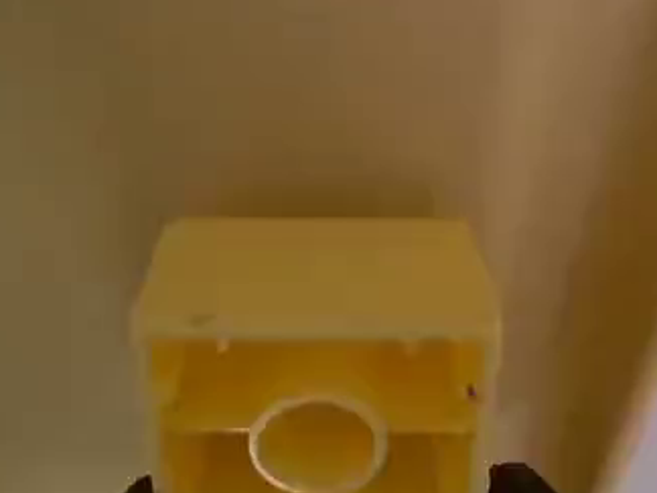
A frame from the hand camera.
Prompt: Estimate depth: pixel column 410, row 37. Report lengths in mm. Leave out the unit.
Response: 78

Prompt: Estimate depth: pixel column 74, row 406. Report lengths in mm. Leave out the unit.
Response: 103

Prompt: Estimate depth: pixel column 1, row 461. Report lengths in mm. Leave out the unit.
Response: 109

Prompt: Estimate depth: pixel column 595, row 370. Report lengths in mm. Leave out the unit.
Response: 99

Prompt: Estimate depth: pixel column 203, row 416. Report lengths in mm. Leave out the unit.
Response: 70

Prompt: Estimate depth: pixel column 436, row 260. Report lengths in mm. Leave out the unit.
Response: 75

